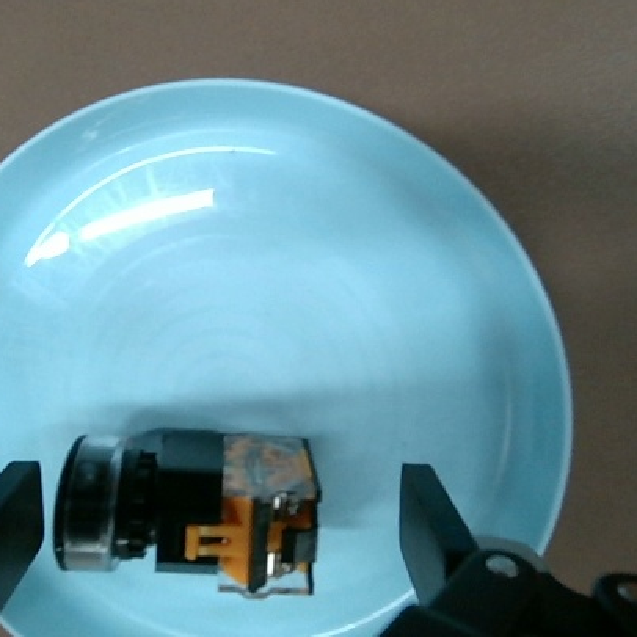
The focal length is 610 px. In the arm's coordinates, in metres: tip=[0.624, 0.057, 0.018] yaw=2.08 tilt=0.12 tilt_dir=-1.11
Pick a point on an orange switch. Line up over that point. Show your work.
Orange switch: at (207, 513)
Where the gripper would land: (221, 496)
Gap right in the picture: about 0.000 m
Gap up in the picture: about 0.001 m
Picture right, in the arm's axes = (cos(yaw), sin(yaw)) = (cos(2.08), sin(2.08)) = (-0.487, 0.873)
Picture up, in the arm's axes = (-sin(yaw), cos(yaw)) = (-0.873, -0.487)
Move = gap right * picture right + gap up * picture up = 0.000 * (-0.487, 0.873) + 0.001 * (-0.873, -0.487) = (-0.001, 0.000) m
Target = tip + move = (0.624, 0.057) + (-0.001, 0.000) = (0.623, 0.057) m
Length of the move = sqrt((-0.001)^2 + 0.000^2) = 0.001 m
Lined up before moving (within 0.02 m)? 0.001 < 0.02, so yes
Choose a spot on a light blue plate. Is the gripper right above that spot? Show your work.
Light blue plate: at (223, 231)
Where the gripper would land: (221, 496)
Gap right in the picture: about 0.000 m
Gap up in the picture: about 0.071 m
Picture right, in the arm's axes = (cos(yaw), sin(yaw)) = (cos(2.08), sin(2.08)) = (-0.487, 0.873)
Picture up, in the arm's axes = (-sin(yaw), cos(yaw)) = (-0.873, -0.487)
Move = gap right * picture right + gap up * picture up = 0.000 * (-0.487, 0.873) + 0.071 * (-0.873, -0.487) = (-0.062, -0.035) m
Target = tip + move = (0.624, 0.057) + (-0.062, -0.035) = (0.562, 0.022) m
Length of the move = sqrt((-0.062)^2 + (-0.035)^2) = 0.071 m
Lined up (within 0.02 m)? 0.071 >= 0.02, so no
